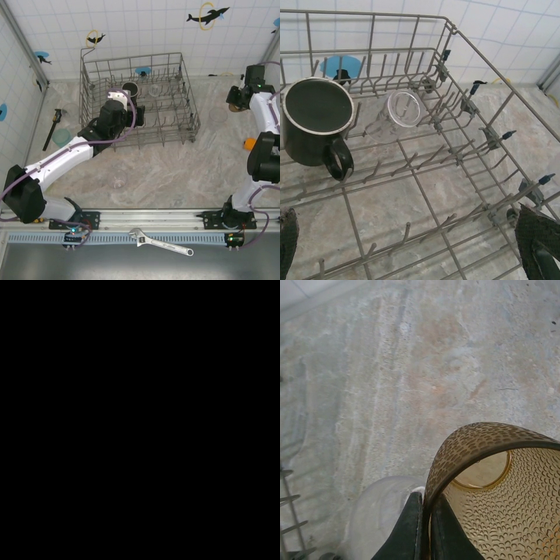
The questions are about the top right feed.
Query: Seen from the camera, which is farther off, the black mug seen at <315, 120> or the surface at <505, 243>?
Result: The surface at <505, 243>
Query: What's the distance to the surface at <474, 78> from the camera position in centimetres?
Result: 66.2 cm
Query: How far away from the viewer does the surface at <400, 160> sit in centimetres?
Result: 40.0 cm
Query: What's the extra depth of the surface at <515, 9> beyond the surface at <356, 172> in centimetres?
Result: 16.3 cm
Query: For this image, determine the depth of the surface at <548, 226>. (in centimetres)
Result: 7.8 cm
